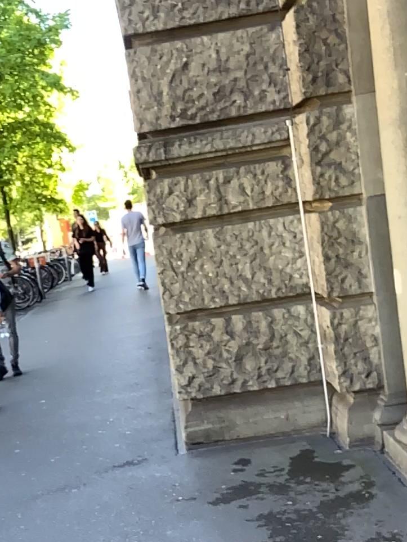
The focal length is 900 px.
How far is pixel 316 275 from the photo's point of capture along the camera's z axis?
4866 millimetres

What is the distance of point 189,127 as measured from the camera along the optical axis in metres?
5.04

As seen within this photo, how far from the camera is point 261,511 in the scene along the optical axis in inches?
157

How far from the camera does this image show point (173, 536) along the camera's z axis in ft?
12.5

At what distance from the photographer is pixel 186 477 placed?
4.60 metres

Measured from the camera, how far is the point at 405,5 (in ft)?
13.2

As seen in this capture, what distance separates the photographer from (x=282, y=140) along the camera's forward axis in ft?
16.7

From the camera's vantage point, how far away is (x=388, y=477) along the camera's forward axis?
420 centimetres

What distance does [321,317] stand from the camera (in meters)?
4.87
